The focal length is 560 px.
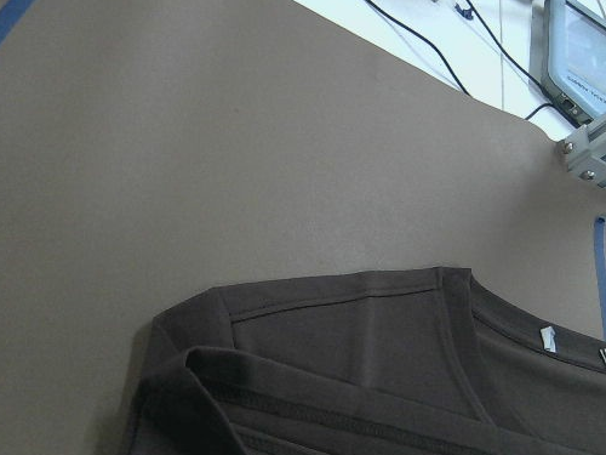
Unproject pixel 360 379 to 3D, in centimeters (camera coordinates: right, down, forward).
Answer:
(2.8, 7.3, 27.1)

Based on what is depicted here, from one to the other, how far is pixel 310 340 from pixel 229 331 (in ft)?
0.132

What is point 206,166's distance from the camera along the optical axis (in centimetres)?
29.4

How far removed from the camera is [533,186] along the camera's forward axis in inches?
16.05

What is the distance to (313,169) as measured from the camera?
325 millimetres

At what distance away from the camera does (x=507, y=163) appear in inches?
15.99

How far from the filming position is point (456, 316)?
316mm

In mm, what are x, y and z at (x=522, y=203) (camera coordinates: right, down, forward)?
(155, -17, 393)

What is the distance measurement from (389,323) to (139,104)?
0.172 m

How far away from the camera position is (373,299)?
0.298m

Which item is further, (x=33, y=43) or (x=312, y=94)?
(x=312, y=94)

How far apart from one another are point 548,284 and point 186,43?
0.272m

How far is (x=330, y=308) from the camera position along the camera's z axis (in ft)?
0.929

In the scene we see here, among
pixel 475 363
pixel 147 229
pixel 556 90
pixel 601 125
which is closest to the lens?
pixel 147 229

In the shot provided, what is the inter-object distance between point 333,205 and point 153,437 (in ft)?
0.510

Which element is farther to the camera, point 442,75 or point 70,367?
point 442,75

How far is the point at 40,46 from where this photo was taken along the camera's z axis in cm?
28.5

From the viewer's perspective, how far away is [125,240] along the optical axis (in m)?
0.256

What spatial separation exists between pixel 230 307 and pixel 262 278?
0.077ft

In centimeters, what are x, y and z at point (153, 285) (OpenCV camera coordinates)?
(-6.6, 2.6, 25.1)

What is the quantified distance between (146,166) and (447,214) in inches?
7.35

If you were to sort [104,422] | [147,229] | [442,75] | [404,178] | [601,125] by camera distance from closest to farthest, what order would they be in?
[104,422], [147,229], [404,178], [601,125], [442,75]

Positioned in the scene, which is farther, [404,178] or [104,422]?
[404,178]
